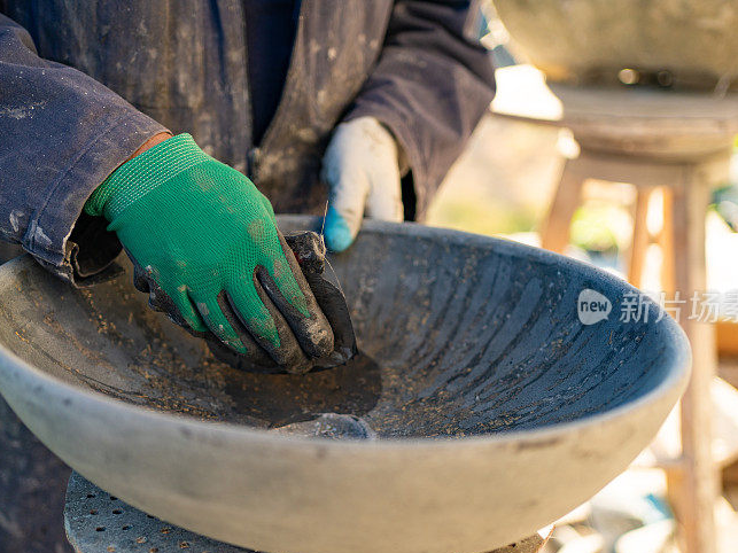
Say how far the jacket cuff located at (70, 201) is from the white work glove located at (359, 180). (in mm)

270

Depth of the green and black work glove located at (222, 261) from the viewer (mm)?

812

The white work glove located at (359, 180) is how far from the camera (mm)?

994

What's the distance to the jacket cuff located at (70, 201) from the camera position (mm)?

796

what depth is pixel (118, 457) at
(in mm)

650

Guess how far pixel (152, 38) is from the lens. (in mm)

941

